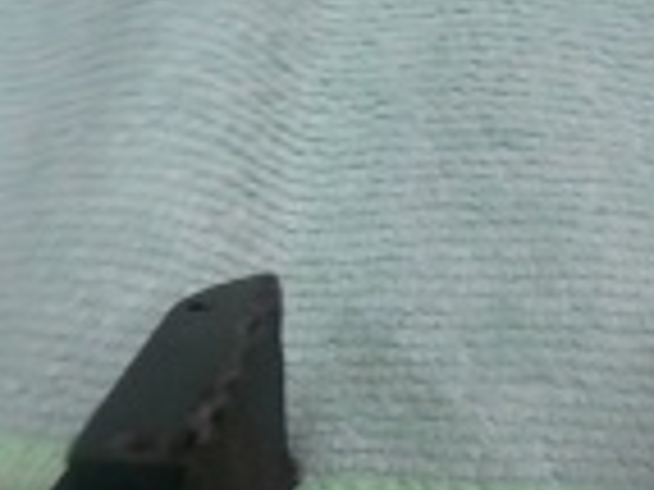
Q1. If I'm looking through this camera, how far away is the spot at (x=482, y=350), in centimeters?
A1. About 11.2 centimeters from the camera.

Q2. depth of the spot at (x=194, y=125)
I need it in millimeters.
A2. 129 millimeters from the camera.

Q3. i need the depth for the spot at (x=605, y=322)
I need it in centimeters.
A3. It's 11.1 centimeters away.

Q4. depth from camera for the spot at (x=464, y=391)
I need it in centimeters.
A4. I'd say 11.0 centimeters.

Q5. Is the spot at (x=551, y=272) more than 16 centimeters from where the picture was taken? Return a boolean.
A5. False

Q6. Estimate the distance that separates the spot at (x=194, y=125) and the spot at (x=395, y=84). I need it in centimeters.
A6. Approximately 2.6 centimeters.

